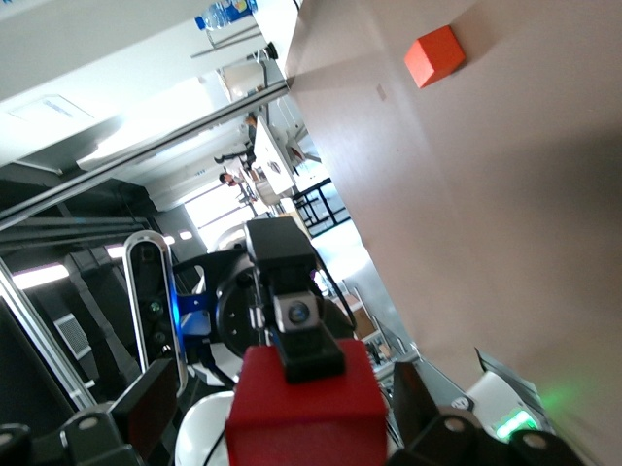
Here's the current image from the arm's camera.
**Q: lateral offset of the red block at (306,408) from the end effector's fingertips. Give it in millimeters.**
About 8 mm to the right, I think.

